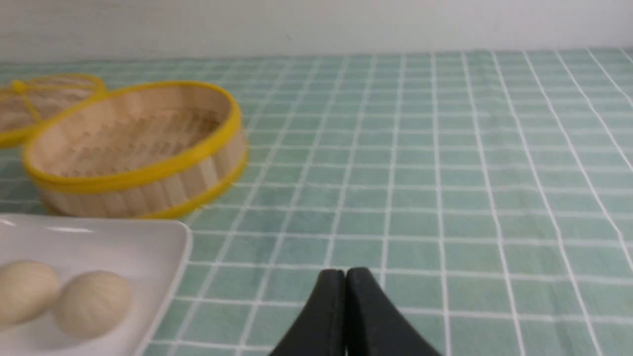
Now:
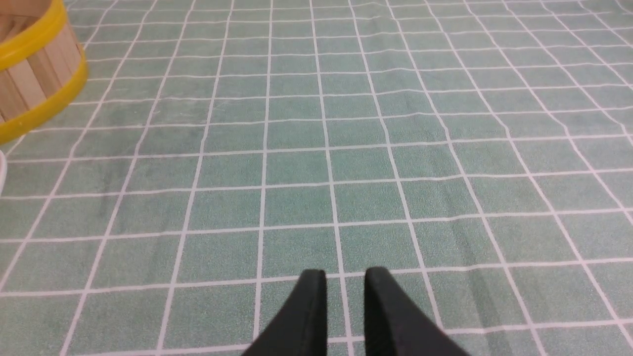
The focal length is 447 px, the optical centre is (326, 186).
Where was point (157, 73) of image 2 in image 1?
[300, 160]
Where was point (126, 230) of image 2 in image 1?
[274, 298]
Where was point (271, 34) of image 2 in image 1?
[397, 128]
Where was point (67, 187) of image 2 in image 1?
[229, 256]
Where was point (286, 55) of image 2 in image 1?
[409, 148]
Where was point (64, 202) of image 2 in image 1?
[227, 269]
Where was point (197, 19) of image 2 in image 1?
[335, 111]
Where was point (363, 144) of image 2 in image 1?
[475, 238]
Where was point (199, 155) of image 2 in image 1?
[331, 237]
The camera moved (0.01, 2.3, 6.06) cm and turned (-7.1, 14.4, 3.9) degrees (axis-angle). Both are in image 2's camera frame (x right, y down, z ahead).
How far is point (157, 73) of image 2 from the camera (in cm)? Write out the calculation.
In image 1: (300, 160)
Lens distortion: small
Without the rotation = (300, 160) rotated by (7.1, -14.4, -3.9) degrees = (178, 107)
Shift in y = 107 - 73 = 34 px
Pixels from centre = 107 - 186 = -79 px
Depth = (focal length * move down - pixels from centre * move ahead) / shift = (447 * 2.3 - (-79) * 6.06) / 34 = (1028.1 - (-478.74)) / 34 = 1506.84 / 34 = 44.3 cm
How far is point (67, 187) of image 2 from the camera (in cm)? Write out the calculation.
In image 1: (229, 256)
Lens distortion: small
Without the rotation = (229, 256) rotated by (7.1, -14.4, -3.9) degrees = (108, 215)
Shift in x = 108 - 67 = 41 px
Pixels from centre = 108 - 326 = -218 px
Depth = (focal length * move right - pixels from centre * move ahead) / shift = (447 * 0.01 - (-218) * 6.06) / 41 = (4.47 - (-1321.08)) / 41 = 1325.55 / 41 = 32.3 cm
